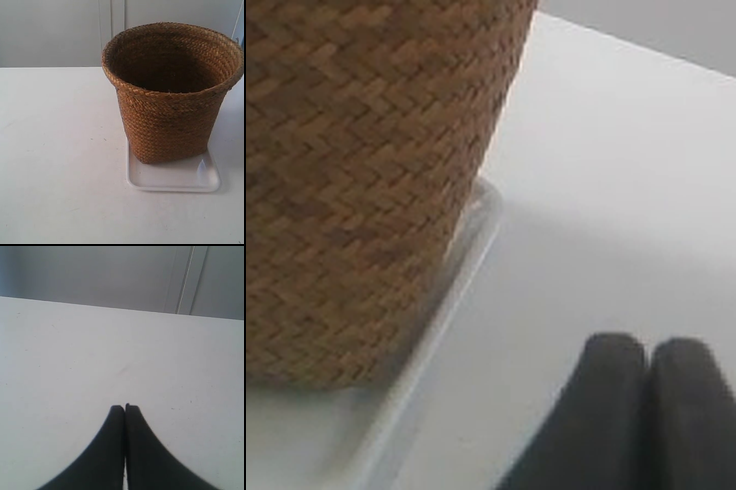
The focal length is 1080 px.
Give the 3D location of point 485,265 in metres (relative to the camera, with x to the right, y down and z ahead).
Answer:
(-0.002, 0.009, 0.481)

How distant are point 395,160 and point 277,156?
0.036 meters

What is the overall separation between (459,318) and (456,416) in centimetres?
5.6

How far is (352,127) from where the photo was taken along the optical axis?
1.050 feet

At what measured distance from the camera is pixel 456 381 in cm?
41.6

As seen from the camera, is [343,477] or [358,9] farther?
[343,477]

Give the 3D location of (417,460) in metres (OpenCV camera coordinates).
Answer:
(-0.023, 0.071, 0.380)

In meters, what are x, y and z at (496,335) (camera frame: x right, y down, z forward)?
(0.003, 0.036, 0.443)

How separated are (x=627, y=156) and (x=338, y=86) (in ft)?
1.025

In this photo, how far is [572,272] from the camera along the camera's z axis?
0.491m

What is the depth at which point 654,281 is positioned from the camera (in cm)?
50.1

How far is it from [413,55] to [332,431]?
13.9 centimetres

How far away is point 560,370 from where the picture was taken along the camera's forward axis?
434mm

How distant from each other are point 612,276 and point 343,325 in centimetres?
15.9

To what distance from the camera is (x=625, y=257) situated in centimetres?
51.3

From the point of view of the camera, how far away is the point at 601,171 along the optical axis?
0.576 m

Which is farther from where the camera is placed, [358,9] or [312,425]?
[312,425]

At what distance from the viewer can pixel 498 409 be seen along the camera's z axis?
408mm

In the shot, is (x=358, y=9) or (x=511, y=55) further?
(x=511, y=55)

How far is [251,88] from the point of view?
30.2cm

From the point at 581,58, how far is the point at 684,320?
273mm
